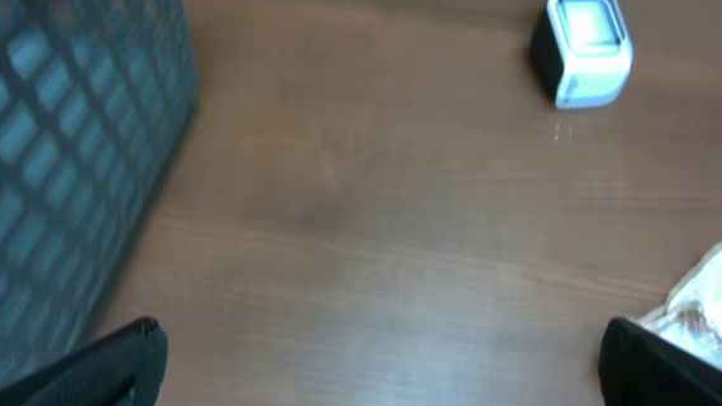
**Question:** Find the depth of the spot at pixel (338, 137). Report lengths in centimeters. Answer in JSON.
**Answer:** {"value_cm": 46.3}

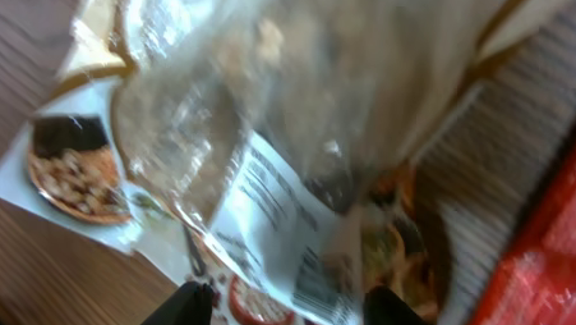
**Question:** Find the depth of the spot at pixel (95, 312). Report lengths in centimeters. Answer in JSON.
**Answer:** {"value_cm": 20.6}

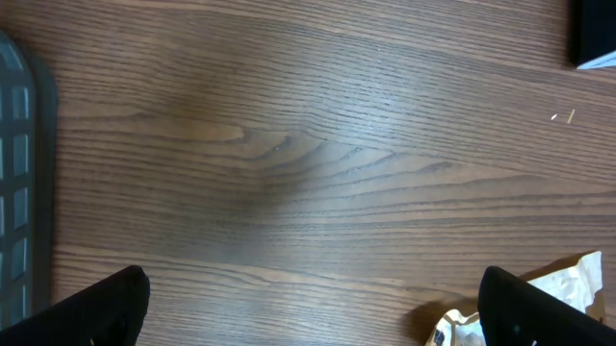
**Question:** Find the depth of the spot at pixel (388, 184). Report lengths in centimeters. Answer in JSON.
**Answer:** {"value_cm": 28.0}

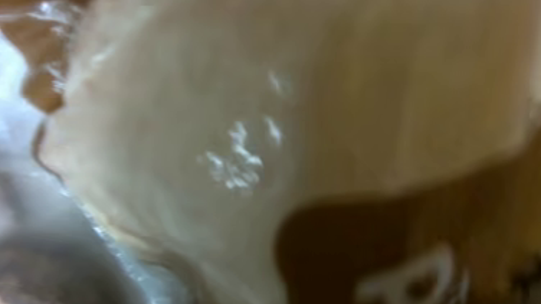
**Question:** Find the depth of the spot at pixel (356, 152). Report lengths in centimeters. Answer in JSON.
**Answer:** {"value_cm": 7.6}

